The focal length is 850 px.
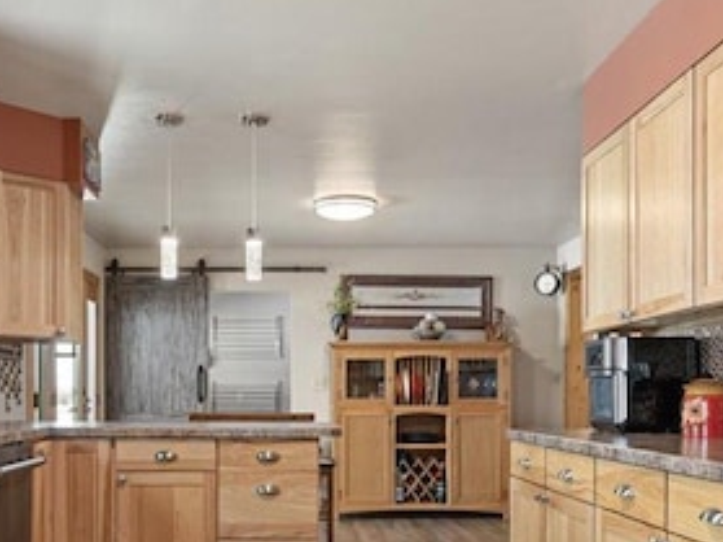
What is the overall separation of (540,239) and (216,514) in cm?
492

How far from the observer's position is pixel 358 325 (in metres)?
7.64

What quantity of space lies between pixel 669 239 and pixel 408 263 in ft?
16.6

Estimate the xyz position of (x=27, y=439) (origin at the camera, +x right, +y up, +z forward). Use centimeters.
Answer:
(-135, -67, 328)

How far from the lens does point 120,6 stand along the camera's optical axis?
303cm

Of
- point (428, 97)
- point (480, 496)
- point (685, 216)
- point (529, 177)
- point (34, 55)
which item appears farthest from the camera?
point (480, 496)

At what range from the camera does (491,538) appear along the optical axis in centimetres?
591

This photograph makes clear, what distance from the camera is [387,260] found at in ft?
25.9

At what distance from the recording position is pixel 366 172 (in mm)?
5343

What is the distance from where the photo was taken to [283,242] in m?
7.65

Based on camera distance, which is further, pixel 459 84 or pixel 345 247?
pixel 345 247

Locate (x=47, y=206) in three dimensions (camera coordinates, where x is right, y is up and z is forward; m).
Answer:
(-1.51, 0.31, 4.07)

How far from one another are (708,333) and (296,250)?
489 cm

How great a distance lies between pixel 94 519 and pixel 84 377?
11.9 ft

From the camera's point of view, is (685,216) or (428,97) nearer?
(685,216)

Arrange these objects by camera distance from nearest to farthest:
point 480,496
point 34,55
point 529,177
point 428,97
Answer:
point 34,55
point 428,97
point 529,177
point 480,496

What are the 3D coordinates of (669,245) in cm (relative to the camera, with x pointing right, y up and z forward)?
(100, 7, 291)

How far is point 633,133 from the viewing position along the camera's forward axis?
10.7ft

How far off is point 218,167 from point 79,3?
7.00ft

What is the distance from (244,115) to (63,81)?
2.87 feet

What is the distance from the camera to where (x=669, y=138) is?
9.71ft

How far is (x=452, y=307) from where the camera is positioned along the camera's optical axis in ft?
25.7

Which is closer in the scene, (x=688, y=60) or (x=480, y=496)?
(x=688, y=60)
